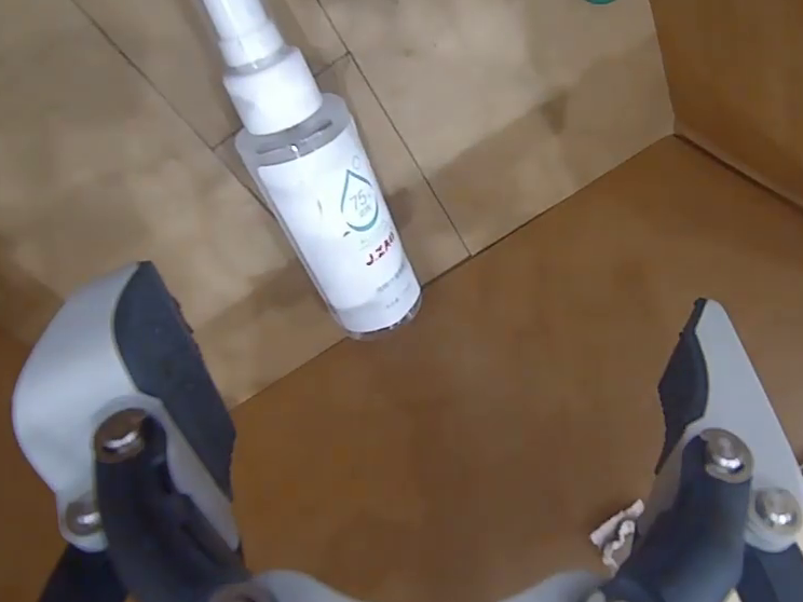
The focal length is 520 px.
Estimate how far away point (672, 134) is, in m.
0.24
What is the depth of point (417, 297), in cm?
22.7
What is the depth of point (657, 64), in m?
0.22
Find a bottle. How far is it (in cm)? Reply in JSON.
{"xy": [297, 141], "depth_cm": 16.7}
